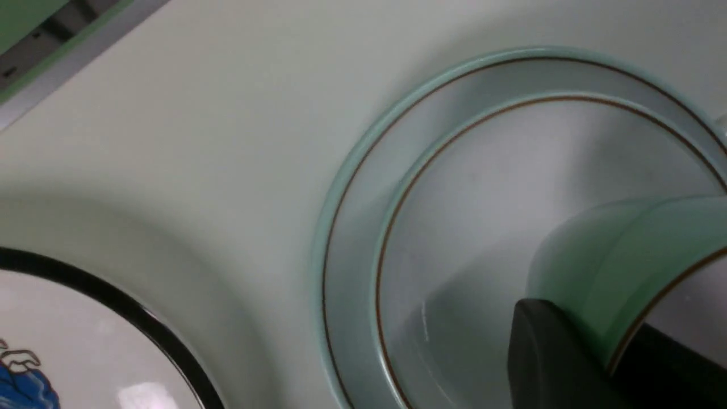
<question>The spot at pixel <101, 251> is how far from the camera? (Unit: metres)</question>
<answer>The depth is 0.202 m.</answer>
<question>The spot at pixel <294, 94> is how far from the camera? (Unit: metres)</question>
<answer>The depth is 0.206 m.</answer>
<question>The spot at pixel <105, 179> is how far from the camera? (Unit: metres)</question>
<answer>The depth is 0.201 m.</answer>
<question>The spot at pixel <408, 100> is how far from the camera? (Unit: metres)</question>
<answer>The depth is 0.200 m.</answer>
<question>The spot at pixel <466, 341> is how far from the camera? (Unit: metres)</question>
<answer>The depth is 0.199 m.</answer>
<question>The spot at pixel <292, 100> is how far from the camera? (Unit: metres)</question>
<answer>The depth is 0.206 m.</answer>
